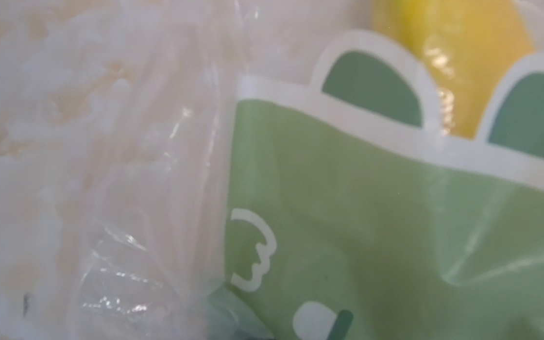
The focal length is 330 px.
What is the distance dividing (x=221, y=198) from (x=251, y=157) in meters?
0.02

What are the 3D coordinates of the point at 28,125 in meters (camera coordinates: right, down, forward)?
(-0.083, -0.014, 0.109)

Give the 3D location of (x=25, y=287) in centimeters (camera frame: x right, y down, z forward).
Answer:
(-7.9, 3.5, 10.1)

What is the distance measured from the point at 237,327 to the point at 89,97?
0.09 m

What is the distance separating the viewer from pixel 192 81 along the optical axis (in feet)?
0.37

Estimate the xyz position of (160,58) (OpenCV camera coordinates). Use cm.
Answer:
(-3.9, -3.6, 11.3)

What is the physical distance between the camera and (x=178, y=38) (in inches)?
4.49

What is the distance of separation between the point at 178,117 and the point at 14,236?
0.06 m

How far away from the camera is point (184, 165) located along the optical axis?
0.11 meters

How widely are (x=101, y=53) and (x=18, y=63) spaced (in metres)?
0.03

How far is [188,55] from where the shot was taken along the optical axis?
4.45 inches

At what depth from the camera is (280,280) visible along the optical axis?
0.10 metres

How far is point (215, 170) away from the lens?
10.8 centimetres

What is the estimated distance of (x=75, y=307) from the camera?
10.0cm

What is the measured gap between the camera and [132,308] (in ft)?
0.33

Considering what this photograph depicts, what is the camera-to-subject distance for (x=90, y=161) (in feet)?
0.35

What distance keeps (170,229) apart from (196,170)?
2.0 centimetres

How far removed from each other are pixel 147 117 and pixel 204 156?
0.02 meters
